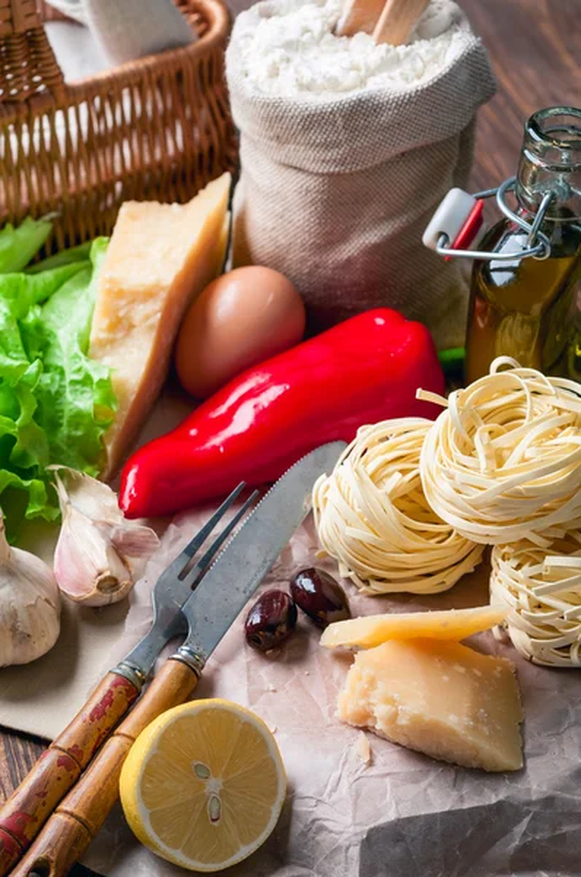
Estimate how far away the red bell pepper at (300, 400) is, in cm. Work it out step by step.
Edges: (121, 477), (437, 353)
Actual span ≈ 12.3 cm
Span in pixels = sqrt((437 - 121)^2 + (477 - 353)^2) = 339 px
Focal length ≈ 1570 px
Distance = focal length * actual span / span in pixels = 1570 * 12.3 / 339 = 57.0 cm
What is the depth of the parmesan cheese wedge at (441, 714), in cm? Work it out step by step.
Edges: (346, 676), (523, 738)
Actual span ≈ 5.6 cm
Span in pixels = sqrt((523 - 346)^2 + (738 - 676)^2) = 188 px
Distance = focal length * actual span / span in pixels = 1570 * 5.6 / 188 = 46.8 cm
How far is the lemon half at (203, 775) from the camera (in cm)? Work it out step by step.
Edges: (203, 699), (203, 873)
Actual span ≈ 4.9 cm
Span in pixels = 873 - 699 = 174 px
Distance = focal length * actual span / span in pixels = 1570 * 4.9 / 174 = 44.2 cm
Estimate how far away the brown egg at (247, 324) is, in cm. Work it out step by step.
Edges: (175, 368), (299, 295)
Actual span ≈ 5.4 cm
Span in pixels = sqrt((299 - 175)^2 + (368 - 295)^2) = 144 px
Distance = focal length * actual span / span in pixels = 1570 * 5.4 / 144 = 58.9 cm
